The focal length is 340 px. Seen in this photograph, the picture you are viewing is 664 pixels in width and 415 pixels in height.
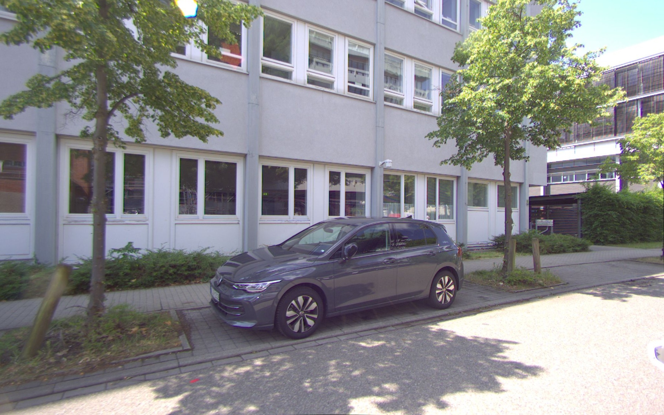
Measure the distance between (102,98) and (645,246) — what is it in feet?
68.3

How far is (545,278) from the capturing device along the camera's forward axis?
7658 millimetres

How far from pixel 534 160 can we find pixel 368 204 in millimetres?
10691

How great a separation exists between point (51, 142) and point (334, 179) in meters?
9.21

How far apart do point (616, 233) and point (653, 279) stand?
13.4 meters

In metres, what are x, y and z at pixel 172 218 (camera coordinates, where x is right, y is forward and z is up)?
(-4.27, 8.97, -0.20)

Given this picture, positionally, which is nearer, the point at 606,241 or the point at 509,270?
the point at 509,270

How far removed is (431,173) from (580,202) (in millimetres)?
10403

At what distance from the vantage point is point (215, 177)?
53.6 ft

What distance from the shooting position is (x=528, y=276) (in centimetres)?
738

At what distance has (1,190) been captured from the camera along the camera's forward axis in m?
12.0

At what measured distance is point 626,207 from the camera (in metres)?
19.2

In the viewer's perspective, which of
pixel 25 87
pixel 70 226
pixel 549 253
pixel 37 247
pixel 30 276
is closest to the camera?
pixel 25 87

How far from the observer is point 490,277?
25.1 feet

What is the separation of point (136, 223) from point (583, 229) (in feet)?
67.2

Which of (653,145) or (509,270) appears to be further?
(653,145)

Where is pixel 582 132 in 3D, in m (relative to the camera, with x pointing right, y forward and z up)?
(25.89, 35.54, 7.77)

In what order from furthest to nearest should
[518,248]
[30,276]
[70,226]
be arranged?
[518,248] > [70,226] > [30,276]

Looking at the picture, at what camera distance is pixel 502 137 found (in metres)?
8.05

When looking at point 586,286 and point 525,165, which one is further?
point 525,165

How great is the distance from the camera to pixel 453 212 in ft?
48.2

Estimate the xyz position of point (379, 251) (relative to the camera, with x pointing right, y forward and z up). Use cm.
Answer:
(67, 503, -59)

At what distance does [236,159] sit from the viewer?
9838 mm
